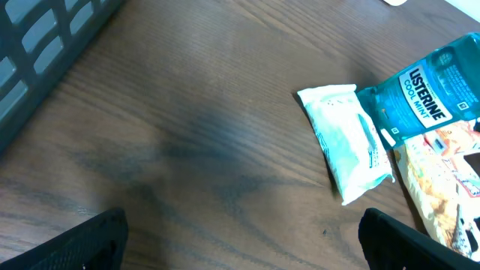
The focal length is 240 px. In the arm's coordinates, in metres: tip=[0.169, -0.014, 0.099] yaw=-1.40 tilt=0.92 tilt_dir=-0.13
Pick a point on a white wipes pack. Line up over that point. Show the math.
White wipes pack: pixel (343, 127)
Going straight down, the gripper lands at: (188, 229)
Error right in the image ≈ 0.137 m
Error up in the image ≈ 0.097 m
Image right, in the arm's axes = (cos(yaw), sin(yaw)) = (cos(-1.40), sin(-1.40)) = (0.170, -0.985)
Image up, in the arm's axes = (-sin(yaw), cos(yaw)) = (0.985, 0.170)
Move = error right × image right + error up × image up = 0.137 × (0.170, -0.985) + 0.097 × (0.985, 0.170) = (0.119, -0.118) m
Goal = tip + move = (0.169, -0.014) + (0.119, -0.118) = (0.288, -0.132) m
Length of the move = √(0.119² + (-0.118)²) = 0.168 m
Lined up before the move (within 0.02 m)? 0.168 ≥ 0.02, so no
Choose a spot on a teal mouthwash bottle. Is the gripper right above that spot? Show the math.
Teal mouthwash bottle: pixel (425, 98)
Going straight down, the gripper lands at: (188, 229)
Error right in the image ≈ 0.193 m
Error up in the image ≈ 0.116 m
Image right, in the arm's axes = (cos(yaw), sin(yaw)) = (cos(-1.40), sin(-1.40)) = (0.170, -0.985)
Image up, in the arm's axes = (-sin(yaw), cos(yaw)) = (0.985, 0.170)
Move = error right × image right + error up × image up = 0.193 × (0.170, -0.985) + 0.116 × (0.985, 0.170) = (0.147, -0.170) m
Goal = tip + move = (0.169, -0.014) + (0.147, -0.170) = (0.316, -0.184) m
Length of the move = √(0.147² + (-0.170)²) = 0.225 m
Lined up (within 0.02 m)? 0.225 ≥ 0.02, so no
